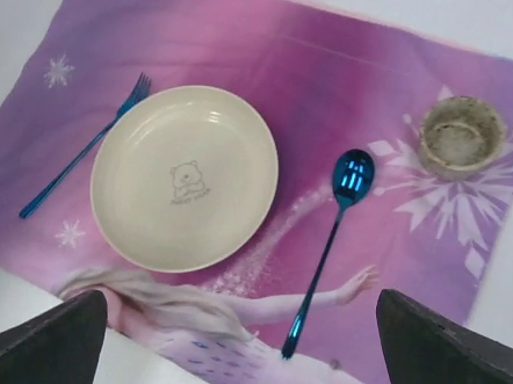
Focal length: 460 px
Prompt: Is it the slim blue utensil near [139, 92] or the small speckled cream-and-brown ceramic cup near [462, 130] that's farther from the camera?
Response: the slim blue utensil

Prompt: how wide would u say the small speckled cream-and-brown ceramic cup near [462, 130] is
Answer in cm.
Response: around 7.1 cm

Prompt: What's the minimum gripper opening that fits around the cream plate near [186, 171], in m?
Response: around 0.199 m

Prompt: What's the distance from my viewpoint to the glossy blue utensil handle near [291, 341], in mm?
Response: around 417 mm

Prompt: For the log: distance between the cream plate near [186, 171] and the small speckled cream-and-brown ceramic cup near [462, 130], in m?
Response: around 0.278 m

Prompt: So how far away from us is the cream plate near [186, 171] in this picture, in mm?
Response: around 481 mm

